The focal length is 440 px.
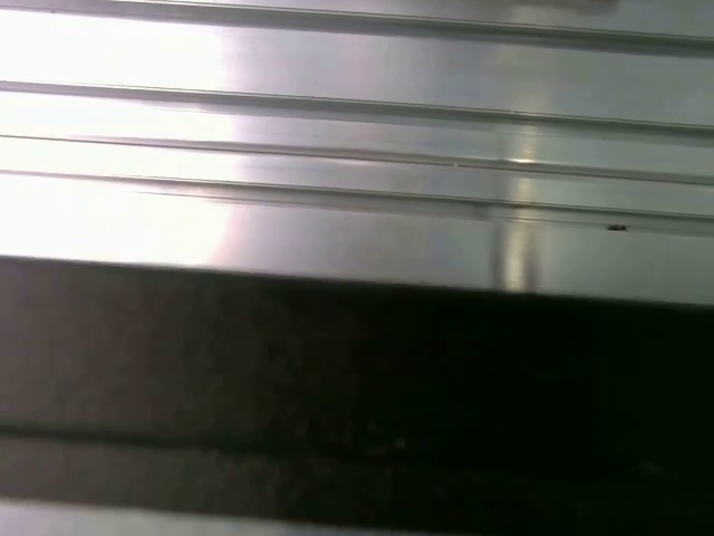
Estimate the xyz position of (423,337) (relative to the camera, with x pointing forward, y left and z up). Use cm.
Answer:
(13.8, -2.1, -2.0)

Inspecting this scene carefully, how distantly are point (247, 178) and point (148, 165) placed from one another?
0.05 metres

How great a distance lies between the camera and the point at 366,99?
199mm

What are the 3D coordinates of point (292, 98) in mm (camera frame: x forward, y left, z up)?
(199, 28, 78)

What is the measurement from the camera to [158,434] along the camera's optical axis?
5.26 inches

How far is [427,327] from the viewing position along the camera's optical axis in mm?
138

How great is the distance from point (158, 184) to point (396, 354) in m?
0.14

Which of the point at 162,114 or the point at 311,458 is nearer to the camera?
the point at 311,458

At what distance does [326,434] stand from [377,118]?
0.450ft

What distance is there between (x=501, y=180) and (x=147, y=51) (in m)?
0.17

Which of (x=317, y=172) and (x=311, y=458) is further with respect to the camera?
(x=317, y=172)

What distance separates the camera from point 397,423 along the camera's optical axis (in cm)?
13.7

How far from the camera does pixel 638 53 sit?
19.7cm

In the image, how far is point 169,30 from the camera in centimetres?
19.8

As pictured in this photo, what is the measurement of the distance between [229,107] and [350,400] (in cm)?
14.3

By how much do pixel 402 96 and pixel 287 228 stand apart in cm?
7.9

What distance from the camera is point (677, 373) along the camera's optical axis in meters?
0.14

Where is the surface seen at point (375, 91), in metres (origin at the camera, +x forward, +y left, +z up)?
(0.198, -0.009, 0.082)

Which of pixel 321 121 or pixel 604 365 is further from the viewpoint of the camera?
pixel 321 121

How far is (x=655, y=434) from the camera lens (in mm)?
139

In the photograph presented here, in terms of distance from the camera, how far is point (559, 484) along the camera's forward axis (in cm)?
13.7
